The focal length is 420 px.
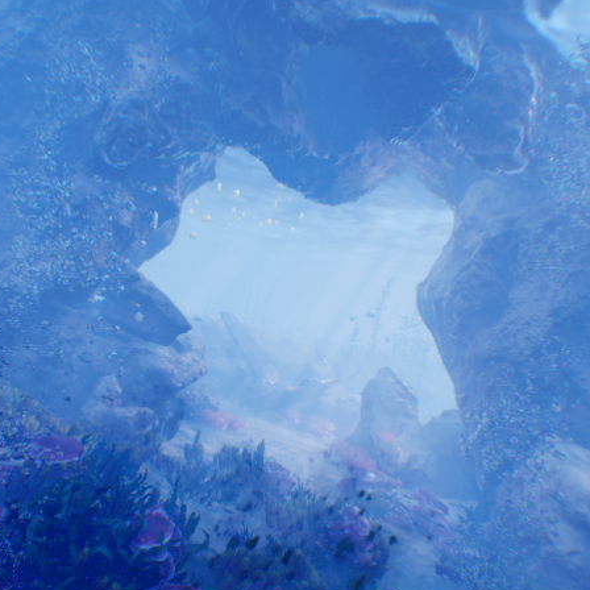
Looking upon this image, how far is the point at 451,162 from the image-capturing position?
1430 centimetres

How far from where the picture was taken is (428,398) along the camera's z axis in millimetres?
35166

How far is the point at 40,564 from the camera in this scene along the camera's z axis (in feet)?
14.6

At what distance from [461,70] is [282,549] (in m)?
11.2

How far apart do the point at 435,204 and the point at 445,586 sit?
21.5m

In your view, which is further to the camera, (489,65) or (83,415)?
(489,65)

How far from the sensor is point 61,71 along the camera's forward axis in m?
12.1

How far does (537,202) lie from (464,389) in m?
6.03

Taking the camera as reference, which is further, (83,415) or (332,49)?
(332,49)

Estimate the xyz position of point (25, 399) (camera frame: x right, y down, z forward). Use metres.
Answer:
(-6.15, 2.38, 8.83)

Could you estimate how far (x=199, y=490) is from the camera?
9.90m

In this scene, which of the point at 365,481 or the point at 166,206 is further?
the point at 166,206

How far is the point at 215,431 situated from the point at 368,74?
12.5 m

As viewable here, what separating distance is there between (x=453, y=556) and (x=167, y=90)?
13678 mm

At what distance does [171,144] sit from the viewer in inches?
481

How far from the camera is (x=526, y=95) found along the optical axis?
11.6m

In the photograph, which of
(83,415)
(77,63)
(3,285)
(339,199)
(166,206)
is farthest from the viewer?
(339,199)

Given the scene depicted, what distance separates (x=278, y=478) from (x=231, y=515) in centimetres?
195

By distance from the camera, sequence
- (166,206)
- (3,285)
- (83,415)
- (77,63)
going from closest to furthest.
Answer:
1. (83,415)
2. (3,285)
3. (77,63)
4. (166,206)

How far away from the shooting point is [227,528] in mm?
8831

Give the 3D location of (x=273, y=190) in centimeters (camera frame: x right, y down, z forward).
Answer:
(-171, -715, 3021)

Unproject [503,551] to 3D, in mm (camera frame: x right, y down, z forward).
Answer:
(5069, 6326, 10348)

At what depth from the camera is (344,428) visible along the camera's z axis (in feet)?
71.3
